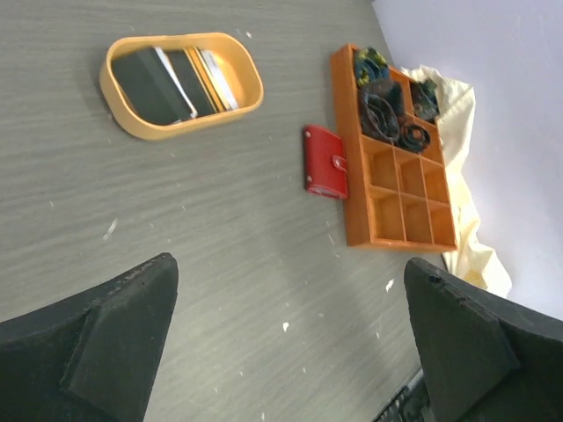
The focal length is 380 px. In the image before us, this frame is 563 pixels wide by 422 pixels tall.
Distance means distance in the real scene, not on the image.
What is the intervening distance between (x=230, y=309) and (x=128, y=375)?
345 mm

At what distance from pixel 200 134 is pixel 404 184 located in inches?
16.03

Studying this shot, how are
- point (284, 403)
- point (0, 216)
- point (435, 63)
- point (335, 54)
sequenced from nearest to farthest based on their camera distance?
point (0, 216), point (284, 403), point (335, 54), point (435, 63)

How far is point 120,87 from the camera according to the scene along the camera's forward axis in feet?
1.334

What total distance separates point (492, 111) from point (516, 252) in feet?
0.985

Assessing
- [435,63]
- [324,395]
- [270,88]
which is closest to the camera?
[324,395]

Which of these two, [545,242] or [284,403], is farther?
[545,242]

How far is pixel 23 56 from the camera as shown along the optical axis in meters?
0.370

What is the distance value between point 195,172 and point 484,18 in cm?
63.3

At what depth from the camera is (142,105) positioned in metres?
0.411

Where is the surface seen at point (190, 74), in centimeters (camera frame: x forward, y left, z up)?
(45.4, 10.7, 16.2)

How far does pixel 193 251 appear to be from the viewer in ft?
1.420

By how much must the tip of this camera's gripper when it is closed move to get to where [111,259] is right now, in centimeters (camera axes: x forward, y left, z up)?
(22.8, 17.0, -2.9)

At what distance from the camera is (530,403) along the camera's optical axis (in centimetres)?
6.7

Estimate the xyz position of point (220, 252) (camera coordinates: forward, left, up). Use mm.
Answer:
(453, 72, -50)

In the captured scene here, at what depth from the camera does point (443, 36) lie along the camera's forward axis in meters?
0.762

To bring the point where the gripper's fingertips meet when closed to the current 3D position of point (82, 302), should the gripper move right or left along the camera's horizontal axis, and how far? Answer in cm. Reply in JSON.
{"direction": "left", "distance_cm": 5.2}

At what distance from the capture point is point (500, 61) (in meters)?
0.703

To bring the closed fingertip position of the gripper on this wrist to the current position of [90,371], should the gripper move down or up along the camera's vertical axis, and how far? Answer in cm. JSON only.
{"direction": "down", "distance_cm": 1.8}

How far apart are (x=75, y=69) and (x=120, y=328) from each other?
38.4 cm

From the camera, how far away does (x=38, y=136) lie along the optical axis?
0.363 meters

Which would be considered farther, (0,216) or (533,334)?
(0,216)

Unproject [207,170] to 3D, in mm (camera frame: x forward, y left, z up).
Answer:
(468, 90, 50)

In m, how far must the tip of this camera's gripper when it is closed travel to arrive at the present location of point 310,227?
0.406

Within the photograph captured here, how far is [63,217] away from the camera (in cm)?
36.0

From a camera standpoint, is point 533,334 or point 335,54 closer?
point 533,334

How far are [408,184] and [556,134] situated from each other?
0.926 ft
